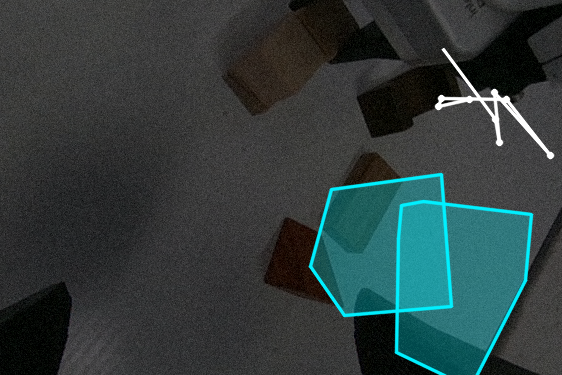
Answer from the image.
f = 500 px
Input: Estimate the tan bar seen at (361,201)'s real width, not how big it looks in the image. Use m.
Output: 0.032 metres
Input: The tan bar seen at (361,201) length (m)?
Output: 0.060 metres
